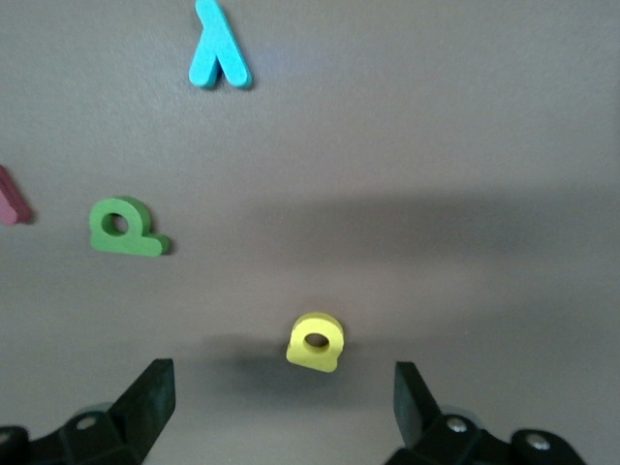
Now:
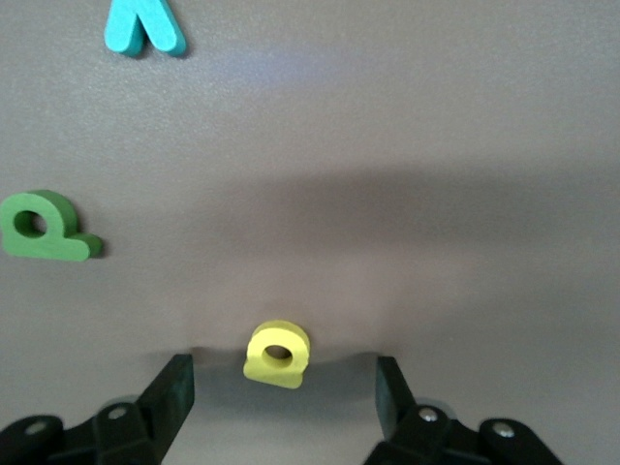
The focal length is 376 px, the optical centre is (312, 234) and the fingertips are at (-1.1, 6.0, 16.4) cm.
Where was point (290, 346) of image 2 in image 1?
[327, 334]
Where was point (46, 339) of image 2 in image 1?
[116, 324]
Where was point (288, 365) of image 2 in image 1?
[325, 351]
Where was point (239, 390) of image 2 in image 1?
[280, 374]
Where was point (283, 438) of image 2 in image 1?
[317, 417]
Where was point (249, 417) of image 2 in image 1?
[288, 397]
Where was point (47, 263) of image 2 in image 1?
[124, 257]
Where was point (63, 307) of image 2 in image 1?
[133, 296]
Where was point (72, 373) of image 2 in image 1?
[134, 355]
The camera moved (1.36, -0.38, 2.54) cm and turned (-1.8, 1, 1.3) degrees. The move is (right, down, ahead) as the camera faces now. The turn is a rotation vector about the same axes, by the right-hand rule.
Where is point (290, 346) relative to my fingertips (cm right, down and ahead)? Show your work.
In image 1: (327, 334)
Lens distortion: small
Without the rotation = (327, 334) rotated by (1.8, -1, -1.3) degrees = (322, 321)
Parallax in x = 322 - 290 = 32 px
Pixels from centre = 322 - 312 = 10 px
Depth = (focal length * move right - pixels from centre * move ahead) / parallax = (376 * 1.36 - 10 * 2.54) / 32 = (511.36 - 25.4) / 32 = 485.96 / 32 = 15.2 cm
Right of the camera = (x - centre x) * depth / focal length = (290 - 312) * 15.2 / 376 = -0.9 cm
Down from the camera = (y - centre y) * depth / focal length = (346 - 234) * 15.2 / 376 = 4.5 cm
From the fingertips = (right, down, depth) - fingertips = (-0.9, 4.5, 15.2) - (-1.1, 6.0, 16.4) = (0.2, -1.5, -1.2) cm
Is that point where the fingertips would close? maybe
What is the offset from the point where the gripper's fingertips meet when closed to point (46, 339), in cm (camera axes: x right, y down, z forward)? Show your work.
In image 1: (116, 324)
Lens distortion: small
Without the rotation = (116, 324) rotated by (1.8, -1, -1.3) degrees = (111, 317)
Parallax in x = 111 - 46 = 65 px
Pixels from centre = 111 - 312 = -201 px
Depth = (focal length * move right - pixels from centre * move ahead) / parallax = (376 * 1.36 - (-201) * 2.54) / 65 = (511.36 - (-510.54)) / 65 = 1021.9 / 65 = 15.7 cm
Right of the camera = (x - centre x) * depth / focal length = (46 - 312) * 15.7 / 376 = -11.1 cm
Down from the camera = (y - centre y) * depth / focal length = (339 - 234) * 15.7 / 376 = 4.4 cm
From the fingertips = (right, down, depth) - fingertips = (-11.1, 4.4, 15.7) - (-1.1, 6.0, 16.4) = (-10.0, -1.6, -0.7) cm
Is that point where the fingertips would close? no
